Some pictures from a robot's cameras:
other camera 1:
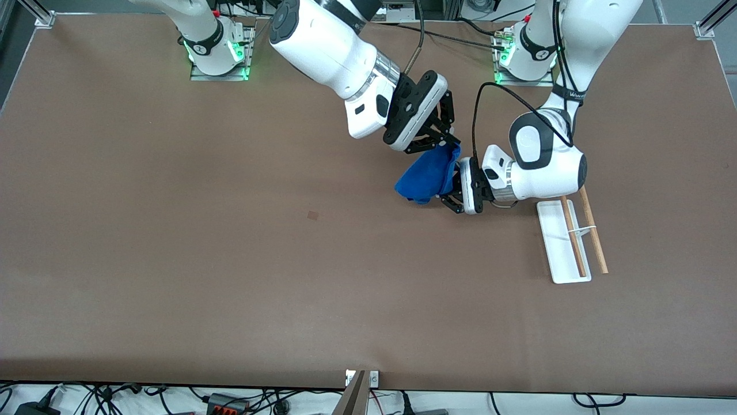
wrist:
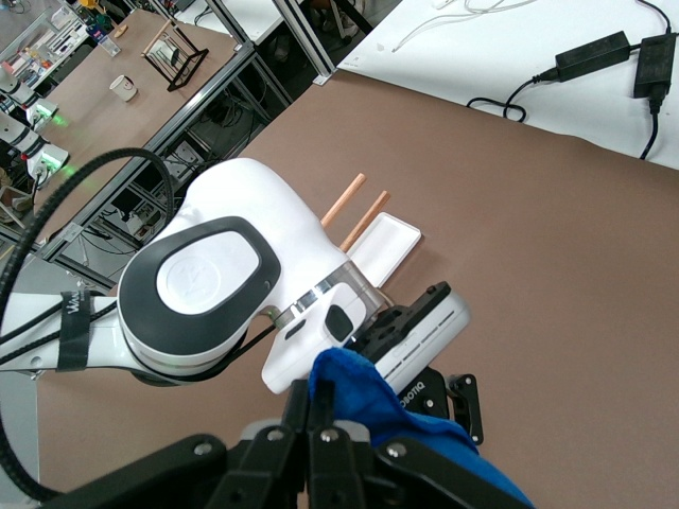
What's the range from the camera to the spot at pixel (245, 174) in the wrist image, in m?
0.324
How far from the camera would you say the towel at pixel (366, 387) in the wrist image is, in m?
0.157
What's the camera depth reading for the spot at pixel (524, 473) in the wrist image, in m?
0.467
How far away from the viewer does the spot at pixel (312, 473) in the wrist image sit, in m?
0.097
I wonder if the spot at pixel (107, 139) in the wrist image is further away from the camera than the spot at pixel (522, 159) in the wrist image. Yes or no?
Yes.
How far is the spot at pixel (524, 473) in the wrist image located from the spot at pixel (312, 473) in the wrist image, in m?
0.472
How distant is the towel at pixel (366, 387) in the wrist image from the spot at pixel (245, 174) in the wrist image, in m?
0.220
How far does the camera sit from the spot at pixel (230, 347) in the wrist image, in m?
0.285
